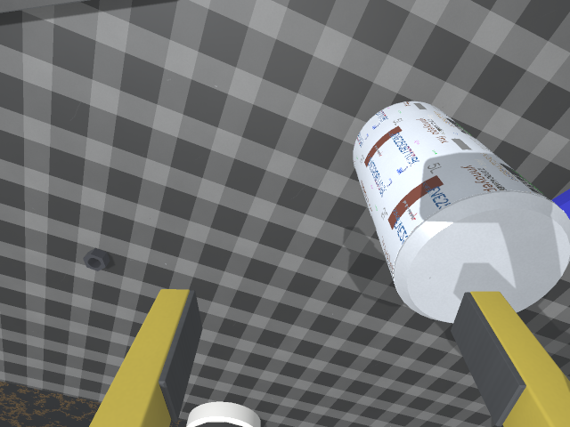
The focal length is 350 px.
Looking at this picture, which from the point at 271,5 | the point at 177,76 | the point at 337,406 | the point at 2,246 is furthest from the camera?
the point at 337,406

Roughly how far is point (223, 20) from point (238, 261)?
17.8 centimetres

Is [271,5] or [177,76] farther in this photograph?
[177,76]

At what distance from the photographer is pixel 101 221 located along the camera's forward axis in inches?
10.70

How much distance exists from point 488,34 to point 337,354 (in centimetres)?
30.0

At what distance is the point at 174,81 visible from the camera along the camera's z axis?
8.39 inches

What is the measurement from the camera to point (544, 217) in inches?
4.61

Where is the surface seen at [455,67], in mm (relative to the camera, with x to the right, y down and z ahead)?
(101, -87, 205)

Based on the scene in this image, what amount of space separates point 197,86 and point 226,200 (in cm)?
8.3

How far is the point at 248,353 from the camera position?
35.8cm

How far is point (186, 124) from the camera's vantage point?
0.23 meters

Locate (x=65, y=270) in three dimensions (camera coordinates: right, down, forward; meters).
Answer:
(-0.191, 0.050, 0.301)

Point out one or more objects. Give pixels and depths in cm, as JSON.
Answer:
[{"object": "nut", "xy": [94, 262], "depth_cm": 29.0}, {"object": "can", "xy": [455, 213], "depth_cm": 11.9}]

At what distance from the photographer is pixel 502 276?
0.433 feet

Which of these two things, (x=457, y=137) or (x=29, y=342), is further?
(x=29, y=342)

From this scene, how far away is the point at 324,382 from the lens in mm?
383

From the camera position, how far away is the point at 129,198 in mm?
260

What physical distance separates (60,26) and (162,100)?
0.216 feet
